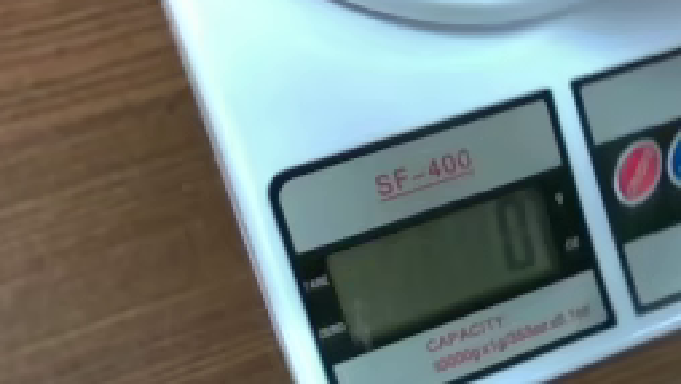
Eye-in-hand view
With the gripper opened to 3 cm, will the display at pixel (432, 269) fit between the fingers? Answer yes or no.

Yes.

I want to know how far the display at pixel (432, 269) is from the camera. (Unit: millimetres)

188 mm.

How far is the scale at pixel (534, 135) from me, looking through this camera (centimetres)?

19.3 cm.

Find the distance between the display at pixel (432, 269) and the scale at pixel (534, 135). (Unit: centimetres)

3.8 cm.

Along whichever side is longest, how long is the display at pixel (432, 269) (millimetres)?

51 mm.

